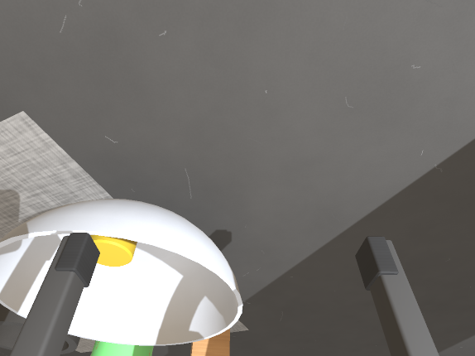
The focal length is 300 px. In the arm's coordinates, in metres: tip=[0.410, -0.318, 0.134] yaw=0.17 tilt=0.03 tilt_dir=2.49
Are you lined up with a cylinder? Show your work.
Cylinder: pixel (114, 250)
Going straight down, the gripper lands at: (232, 131)
Error right in the picture ≈ -0.079 m
Error up in the picture ≈ -0.078 m
Picture right, in the arm's axes = (cos(yaw), sin(yaw)) = (cos(0.17), sin(0.17)) = (0.986, 0.169)
Picture up, in the arm's axes = (-sin(yaw), cos(yaw)) = (-0.169, 0.986)
Move = error right × picture right + error up × picture up = -0.079 × (0.986, 0.169) + (-0.078) × (-0.169, 0.986) = (-0.065, -0.090) m
Target = tip + move = (0.410, -0.318) + (-0.065, -0.090) = (0.345, -0.408) m
Distance to move = √((-0.065)² + (-0.090)²) = 0.111 m
Lined up (within 0.02 m)? 0.111 ≥ 0.02, so no
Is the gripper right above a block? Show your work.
Block: pixel (211, 353)
Going straight down, the gripper lands at: (232, 131)
Error right in the picture ≈ -0.020 m
Error up in the picture ≈ -0.282 m
Picture right, in the arm's axes = (cos(yaw), sin(yaw)) = (cos(0.17), sin(0.17)) = (0.986, 0.169)
Picture up, in the arm's axes = (-sin(yaw), cos(yaw)) = (-0.169, 0.986)
Move = error right × picture right + error up × picture up = -0.020 × (0.986, 0.169) + (-0.282) × (-0.169, 0.986) = (0.028, -0.281) m
Target = tip + move = (0.410, -0.318) + (0.028, -0.281) = (0.438, -0.599) m
Distance to move = √(0.028² + (-0.281)²) = 0.282 m
Lined up (within 0.02 m)? 0.282 ≥ 0.02, so no
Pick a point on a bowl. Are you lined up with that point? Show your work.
Bowl: pixel (129, 292)
Going straight down, the gripper lands at: (232, 131)
Error right in the picture ≈ -0.090 m
Error up in the picture ≈ -0.160 m
Picture right, in the arm's axes = (cos(yaw), sin(yaw)) = (cos(0.17), sin(0.17)) = (0.986, 0.169)
Picture up, in the arm's axes = (-sin(yaw), cos(yaw)) = (-0.169, 0.986)
Move = error right × picture right + error up × picture up = -0.090 × (0.986, 0.169) + (-0.160) × (-0.169, 0.986) = (-0.062, -0.173) m
Target = tip + move = (0.410, -0.318) + (-0.062, -0.173) = (0.348, -0.491) m
Distance to move = √((-0.062)² + (-0.173)²) = 0.184 m
Lined up (within 0.02 m)? 0.184 ≥ 0.02, so no
